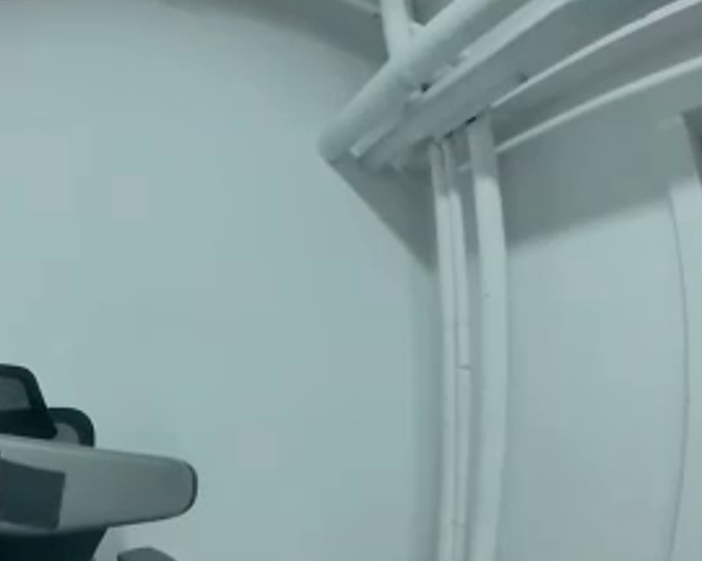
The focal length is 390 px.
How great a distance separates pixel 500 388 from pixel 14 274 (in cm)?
158.2

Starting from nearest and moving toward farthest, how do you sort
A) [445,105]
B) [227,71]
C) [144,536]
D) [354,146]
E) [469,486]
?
1. [144,536]
2. [469,486]
3. [445,105]
4. [227,71]
5. [354,146]

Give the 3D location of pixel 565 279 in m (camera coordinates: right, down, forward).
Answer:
(0.714, -0.035, 1.289)

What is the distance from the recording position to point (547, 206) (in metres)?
1.385

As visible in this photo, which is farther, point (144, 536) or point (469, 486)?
point (469, 486)

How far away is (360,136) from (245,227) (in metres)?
0.563

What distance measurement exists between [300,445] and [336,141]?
1188 millimetres

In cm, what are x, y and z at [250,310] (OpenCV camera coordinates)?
(-34.6, 9.5, 134.7)

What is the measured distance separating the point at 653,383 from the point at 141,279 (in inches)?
62.19

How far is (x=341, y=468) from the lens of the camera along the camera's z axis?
1380 mm

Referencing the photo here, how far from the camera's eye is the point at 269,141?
1.565 m

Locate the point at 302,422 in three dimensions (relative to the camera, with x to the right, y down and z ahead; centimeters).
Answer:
(-16.9, 50.7, 134.3)

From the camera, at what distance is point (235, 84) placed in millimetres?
1552

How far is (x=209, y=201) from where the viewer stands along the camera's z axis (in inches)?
53.97

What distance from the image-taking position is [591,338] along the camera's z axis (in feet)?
3.859

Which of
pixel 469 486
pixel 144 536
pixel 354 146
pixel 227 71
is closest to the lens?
pixel 144 536

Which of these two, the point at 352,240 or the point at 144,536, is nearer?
the point at 144,536

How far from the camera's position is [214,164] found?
1.418 metres

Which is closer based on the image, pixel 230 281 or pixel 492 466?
pixel 492 466

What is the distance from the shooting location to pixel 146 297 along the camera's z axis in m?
1.171

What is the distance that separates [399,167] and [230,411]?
133.0 centimetres

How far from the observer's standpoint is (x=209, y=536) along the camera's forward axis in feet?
3.444

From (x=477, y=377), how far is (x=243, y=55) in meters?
1.574
